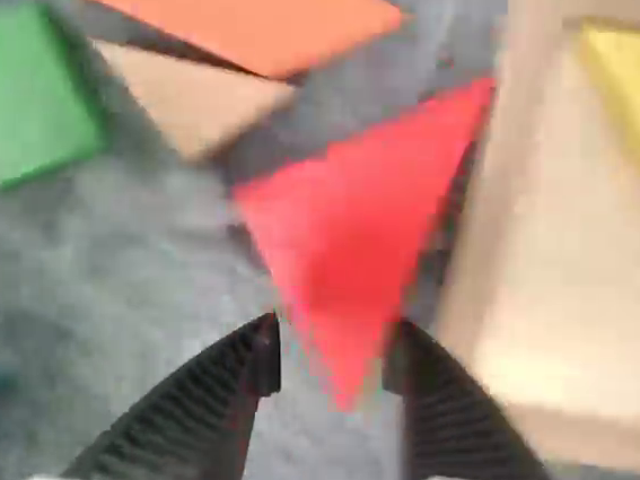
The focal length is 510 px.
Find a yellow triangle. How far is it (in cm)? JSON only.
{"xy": [629, 62], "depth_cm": 11.4}
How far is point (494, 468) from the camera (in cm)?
8.1
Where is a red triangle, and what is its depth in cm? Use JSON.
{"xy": [340, 221], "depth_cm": 12.3}
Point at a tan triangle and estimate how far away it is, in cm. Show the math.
Pixel: (198, 103)
Edges: (174, 146), (194, 62)
Apparent size = sqrt((194 - 174)^2 + (146 - 62)^2) = 86 px
Actual size: about 2.0 cm
Distance = focal length * actual size / apparent size = 510 * 2.0 / 86 = 11.9 cm
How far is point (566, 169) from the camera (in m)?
0.129
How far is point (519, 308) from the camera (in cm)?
14.1
